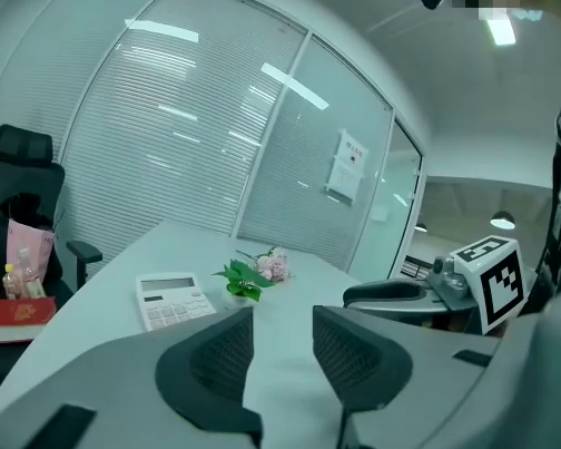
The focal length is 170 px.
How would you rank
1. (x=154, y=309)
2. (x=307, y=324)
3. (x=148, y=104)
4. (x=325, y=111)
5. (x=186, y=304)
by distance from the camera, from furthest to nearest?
(x=325, y=111) → (x=148, y=104) → (x=307, y=324) → (x=186, y=304) → (x=154, y=309)

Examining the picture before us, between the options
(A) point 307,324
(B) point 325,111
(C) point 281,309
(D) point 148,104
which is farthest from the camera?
(B) point 325,111

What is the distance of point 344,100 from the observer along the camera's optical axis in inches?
45.41

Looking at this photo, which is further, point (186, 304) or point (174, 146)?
point (174, 146)

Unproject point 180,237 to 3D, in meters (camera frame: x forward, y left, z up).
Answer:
(0.642, 0.416, -0.055)

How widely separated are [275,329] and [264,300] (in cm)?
10.6

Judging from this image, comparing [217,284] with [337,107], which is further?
[337,107]

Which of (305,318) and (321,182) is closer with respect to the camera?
(305,318)

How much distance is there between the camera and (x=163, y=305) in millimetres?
222

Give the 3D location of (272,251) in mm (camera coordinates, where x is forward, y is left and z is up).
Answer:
(566, 29, -91)

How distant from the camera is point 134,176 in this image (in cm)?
69.6

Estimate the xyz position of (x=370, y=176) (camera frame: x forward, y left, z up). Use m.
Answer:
(1.412, -0.822, 0.443)

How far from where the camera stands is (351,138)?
1.238 m

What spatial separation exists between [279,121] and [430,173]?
2.382 meters

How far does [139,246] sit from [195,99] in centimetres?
81.6

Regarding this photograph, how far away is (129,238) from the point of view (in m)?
0.736

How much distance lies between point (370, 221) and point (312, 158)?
840 mm

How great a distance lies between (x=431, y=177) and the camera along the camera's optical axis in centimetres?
194.7

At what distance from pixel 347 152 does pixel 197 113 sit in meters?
1.100

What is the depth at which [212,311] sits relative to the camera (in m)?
0.268

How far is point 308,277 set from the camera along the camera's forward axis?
687 mm

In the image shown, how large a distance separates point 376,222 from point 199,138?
175.2cm

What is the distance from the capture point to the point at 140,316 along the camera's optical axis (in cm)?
20.1
